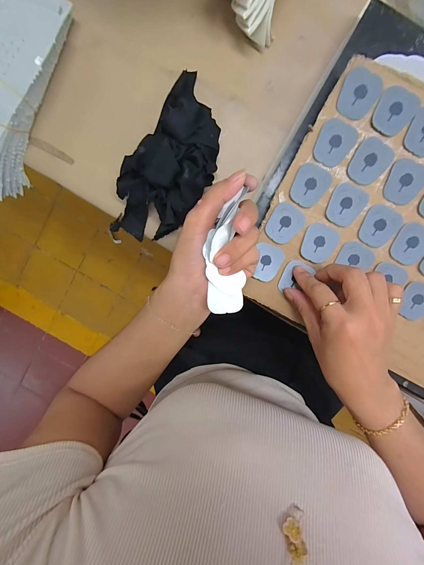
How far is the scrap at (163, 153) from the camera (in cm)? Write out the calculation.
Opposite edges: (201, 103), (111, 233)
True size ≈ 16.8 cm
Apparent size = √((201 − 111)² + (233 − 103)²) = 158 px
Focal length ≈ 270 px
Depth = focal length × true size ÷ apparent size = 270 × 16.8 ÷ 158 = 28.7 cm
